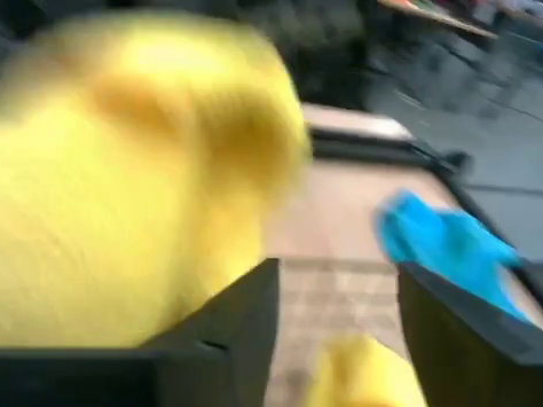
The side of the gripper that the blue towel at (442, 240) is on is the right.
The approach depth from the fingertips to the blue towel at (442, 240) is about 0.37m.
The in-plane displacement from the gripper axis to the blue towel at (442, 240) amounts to 0.18m to the right and 0.17m down.
